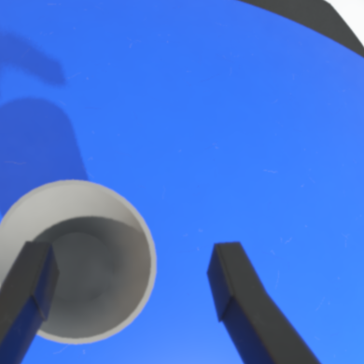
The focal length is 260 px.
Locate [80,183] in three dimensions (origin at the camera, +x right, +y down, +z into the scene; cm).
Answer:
(-5.6, 0.1, 13.9)

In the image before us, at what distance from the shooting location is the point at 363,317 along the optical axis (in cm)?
27.1

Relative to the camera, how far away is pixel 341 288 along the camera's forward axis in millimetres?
271

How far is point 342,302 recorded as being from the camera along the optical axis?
26.6cm

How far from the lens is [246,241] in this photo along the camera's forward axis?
0.249m

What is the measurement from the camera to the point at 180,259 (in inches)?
8.71

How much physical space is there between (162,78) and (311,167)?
0.718 ft

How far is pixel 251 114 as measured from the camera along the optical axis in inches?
12.49

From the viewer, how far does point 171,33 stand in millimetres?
333

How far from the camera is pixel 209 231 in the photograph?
0.787ft

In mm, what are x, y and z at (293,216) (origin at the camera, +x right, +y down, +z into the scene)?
(127, 38, 281)

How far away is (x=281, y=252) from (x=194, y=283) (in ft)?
0.338

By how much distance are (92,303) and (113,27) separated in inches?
12.90

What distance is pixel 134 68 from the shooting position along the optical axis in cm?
28.5

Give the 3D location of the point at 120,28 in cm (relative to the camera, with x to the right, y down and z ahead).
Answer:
(-7.5, -20.8, 30.7)
